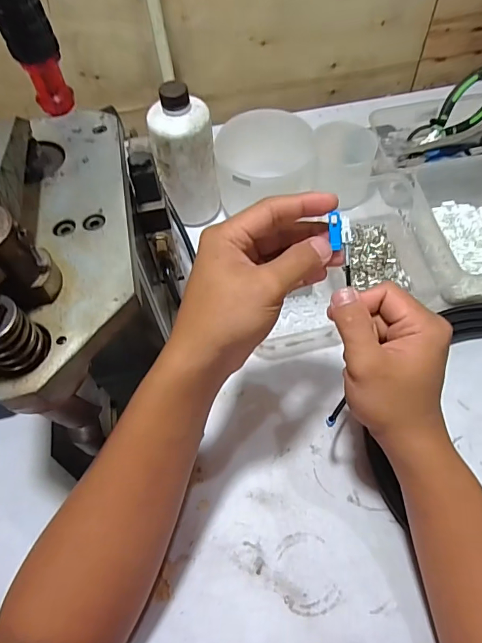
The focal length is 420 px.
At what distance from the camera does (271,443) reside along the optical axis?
0.417 metres

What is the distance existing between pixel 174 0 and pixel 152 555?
738mm

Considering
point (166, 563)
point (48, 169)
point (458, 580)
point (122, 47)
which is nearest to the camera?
point (458, 580)

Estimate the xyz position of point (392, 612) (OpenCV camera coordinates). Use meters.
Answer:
(0.126, 0.242, 0.324)

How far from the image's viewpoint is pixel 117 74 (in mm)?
727

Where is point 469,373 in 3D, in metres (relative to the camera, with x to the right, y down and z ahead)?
(0.244, 0.058, 0.440)

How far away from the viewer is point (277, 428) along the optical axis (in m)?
0.426

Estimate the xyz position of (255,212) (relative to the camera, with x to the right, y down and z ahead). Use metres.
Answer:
(0.009, -0.070, 0.282)

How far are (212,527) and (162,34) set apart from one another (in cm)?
62.9

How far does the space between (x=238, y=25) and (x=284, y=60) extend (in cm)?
10.0

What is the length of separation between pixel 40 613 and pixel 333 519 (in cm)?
24.6

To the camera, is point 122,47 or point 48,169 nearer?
point 48,169

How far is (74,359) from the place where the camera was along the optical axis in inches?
9.20

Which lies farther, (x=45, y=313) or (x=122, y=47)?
(x=122, y=47)

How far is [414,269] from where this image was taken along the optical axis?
0.526 m

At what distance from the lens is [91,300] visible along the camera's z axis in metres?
0.250

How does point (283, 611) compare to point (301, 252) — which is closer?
point (301, 252)

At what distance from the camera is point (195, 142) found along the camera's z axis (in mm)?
487

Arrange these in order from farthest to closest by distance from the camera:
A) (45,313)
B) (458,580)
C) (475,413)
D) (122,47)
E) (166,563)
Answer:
(122,47)
(475,413)
(166,563)
(458,580)
(45,313)

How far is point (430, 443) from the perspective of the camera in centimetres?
28.0

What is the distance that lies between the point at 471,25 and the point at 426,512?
85.2 cm

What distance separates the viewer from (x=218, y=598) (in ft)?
1.111

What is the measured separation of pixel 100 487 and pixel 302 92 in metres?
0.790
